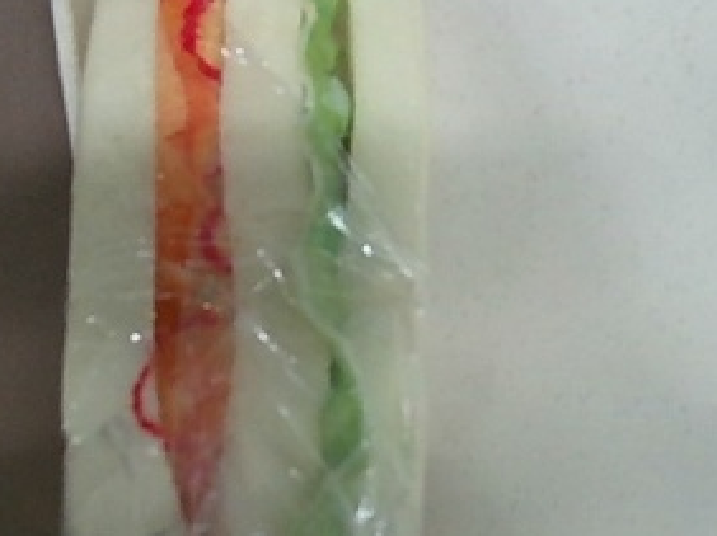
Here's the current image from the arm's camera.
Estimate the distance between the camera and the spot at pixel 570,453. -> approximately 19.5 cm
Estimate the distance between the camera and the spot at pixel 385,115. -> approximately 13.1 cm
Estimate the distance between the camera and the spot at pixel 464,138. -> approximately 18.1 cm
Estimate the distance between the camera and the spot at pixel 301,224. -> approximately 12.6 cm
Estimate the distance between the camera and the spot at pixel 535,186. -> approximately 18.3 cm
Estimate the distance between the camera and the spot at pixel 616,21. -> approximately 17.6 cm
